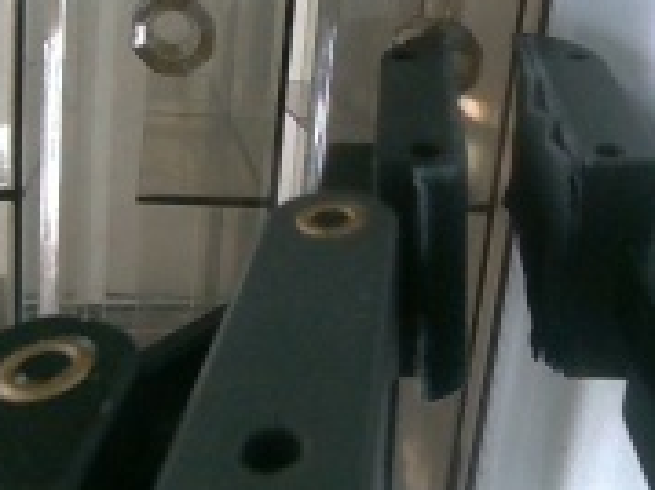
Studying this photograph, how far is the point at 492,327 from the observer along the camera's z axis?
0.122 metres

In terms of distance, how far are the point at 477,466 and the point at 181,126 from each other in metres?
0.072

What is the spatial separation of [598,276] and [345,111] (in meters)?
0.046

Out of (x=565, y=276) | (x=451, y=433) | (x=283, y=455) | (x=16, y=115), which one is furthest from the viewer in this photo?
(x=451, y=433)

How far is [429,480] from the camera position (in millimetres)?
132

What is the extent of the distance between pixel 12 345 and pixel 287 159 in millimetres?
50

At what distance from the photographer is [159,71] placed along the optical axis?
0.095 meters

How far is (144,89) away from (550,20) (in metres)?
0.056

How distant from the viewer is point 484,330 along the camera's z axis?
123 millimetres

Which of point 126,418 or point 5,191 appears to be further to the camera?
point 5,191

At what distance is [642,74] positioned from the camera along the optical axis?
86 millimetres

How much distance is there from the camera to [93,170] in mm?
104

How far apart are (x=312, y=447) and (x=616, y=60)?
0.063 m

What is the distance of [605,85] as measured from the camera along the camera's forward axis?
81 mm

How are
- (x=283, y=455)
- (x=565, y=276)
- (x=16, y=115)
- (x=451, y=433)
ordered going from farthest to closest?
1. (x=451, y=433)
2. (x=16, y=115)
3. (x=565, y=276)
4. (x=283, y=455)

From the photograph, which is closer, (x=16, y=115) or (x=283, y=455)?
(x=283, y=455)

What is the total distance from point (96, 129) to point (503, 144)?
2.11 inches

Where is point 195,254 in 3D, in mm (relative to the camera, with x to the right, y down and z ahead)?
(-17, 1, 111)

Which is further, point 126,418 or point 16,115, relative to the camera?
point 16,115

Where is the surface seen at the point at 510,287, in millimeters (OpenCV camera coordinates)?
(28, 6, 119)

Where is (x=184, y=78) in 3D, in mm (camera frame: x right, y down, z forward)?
(-18, -21, 102)

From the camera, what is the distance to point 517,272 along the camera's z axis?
4.55 inches

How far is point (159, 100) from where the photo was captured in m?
0.102
